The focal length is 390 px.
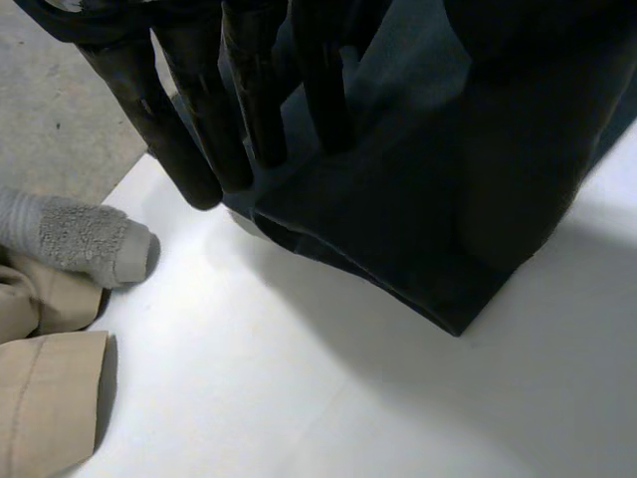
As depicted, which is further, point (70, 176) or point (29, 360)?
point (70, 176)

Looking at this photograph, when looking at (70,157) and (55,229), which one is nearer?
(55,229)

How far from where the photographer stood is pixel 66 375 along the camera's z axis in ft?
0.667

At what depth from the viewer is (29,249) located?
0.827 feet

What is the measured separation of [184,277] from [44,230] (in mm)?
99

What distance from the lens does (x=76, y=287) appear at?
275mm

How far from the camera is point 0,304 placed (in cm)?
23.4

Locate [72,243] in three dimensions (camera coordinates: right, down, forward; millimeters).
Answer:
(-161, 1, 253)

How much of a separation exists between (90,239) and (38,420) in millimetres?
114

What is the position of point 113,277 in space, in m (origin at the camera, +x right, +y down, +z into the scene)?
(-0.139, 0.024, 0.262)

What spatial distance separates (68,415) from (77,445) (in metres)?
0.015

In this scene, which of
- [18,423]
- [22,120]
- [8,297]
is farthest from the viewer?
[22,120]

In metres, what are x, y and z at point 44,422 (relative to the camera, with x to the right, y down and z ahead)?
(-0.131, 0.086, 0.184)

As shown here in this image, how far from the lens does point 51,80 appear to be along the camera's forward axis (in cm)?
49.3

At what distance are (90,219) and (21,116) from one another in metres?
0.351

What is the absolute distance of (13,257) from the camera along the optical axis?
27.6 centimetres

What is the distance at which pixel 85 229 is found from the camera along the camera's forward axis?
25.7cm

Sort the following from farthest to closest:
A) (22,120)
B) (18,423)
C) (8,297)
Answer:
(22,120) > (8,297) > (18,423)

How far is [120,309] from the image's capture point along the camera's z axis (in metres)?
0.262

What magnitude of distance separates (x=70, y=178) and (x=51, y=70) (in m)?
0.138

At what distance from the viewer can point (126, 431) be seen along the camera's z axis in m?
0.184

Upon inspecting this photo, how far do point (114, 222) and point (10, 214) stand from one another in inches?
2.33
